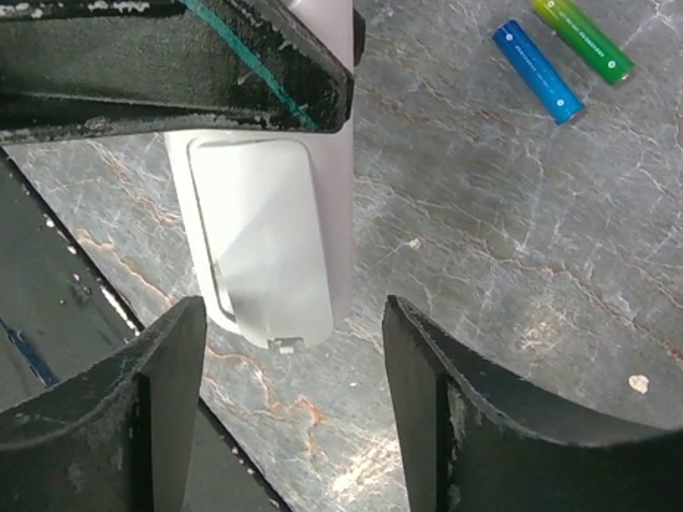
3D distance between the spot at pixel (84, 280) and the spot at pixel (431, 79) (cm) ... 19.1
viewer distance to the spot at pixel (431, 79) (cm) ... 23.1
range the spot at pixel (58, 228) to the spot at pixel (594, 132) (cm) ... 24.8
the spot at pixel (219, 195) depth value (cm) ... 13.1
larger camera distance the spot at pixel (419, 256) or the spot at pixel (84, 280) ... spot at pixel (84, 280)
more distant: the spot at pixel (572, 349) or the spot at pixel (58, 228) ... spot at pixel (58, 228)
